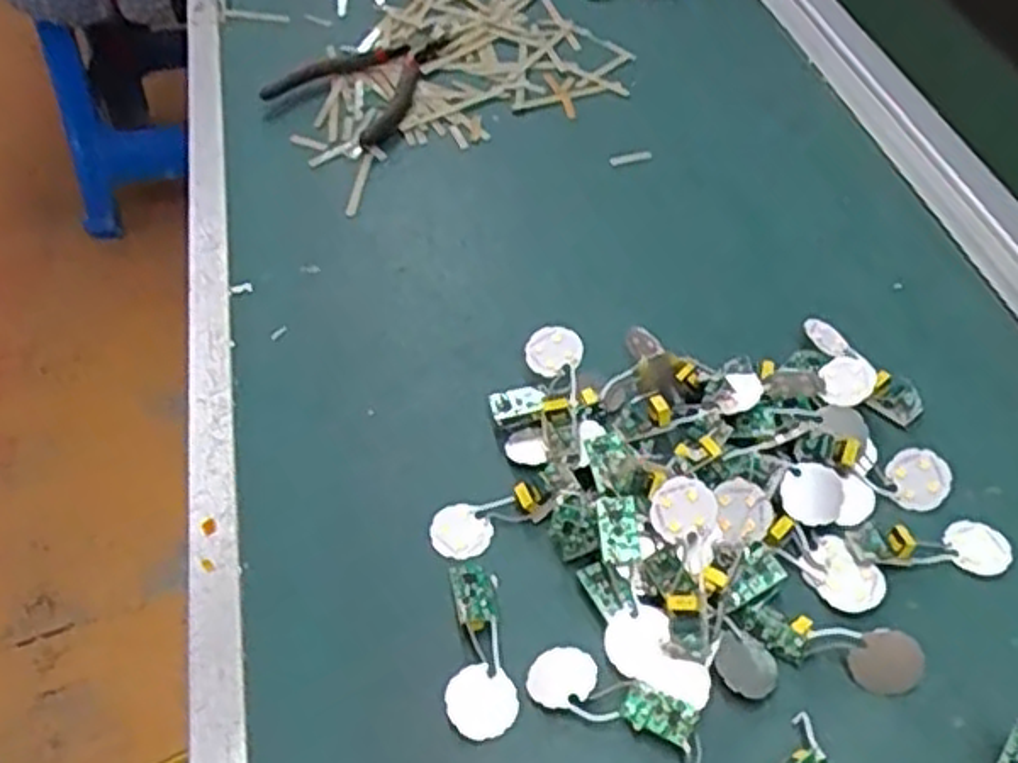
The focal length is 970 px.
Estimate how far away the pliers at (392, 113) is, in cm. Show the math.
Edges: (263, 87), (433, 57)
Actual span across the line of sight ~ 11.2 cm
Span in pixels = sqrt((433 - 263)**2 + (87 - 57)**2) = 173 px
Distance from the camera = focal length * actual span / span in pixels = 970 * 11.2 / 173 = 62.8 cm
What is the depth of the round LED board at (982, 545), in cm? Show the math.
Edges: (945, 547), (1012, 548)
Actual span across the line of sight ~ 2.7 cm
Span in pixels = sqrt((1012 - 945)**2 + (548 - 547)**2) = 67 px
Distance from the camera = focal length * actual span / span in pixels = 970 * 2.7 / 67 = 39.1 cm
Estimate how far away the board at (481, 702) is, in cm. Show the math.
Edges: (481, 662), (481, 741)
Actual span across the line of sight ~ 2.8 cm
Span in pixels = 741 - 662 = 79 px
Distance from the camera = focal length * actual span / span in pixels = 970 * 2.8 / 79 = 34.4 cm
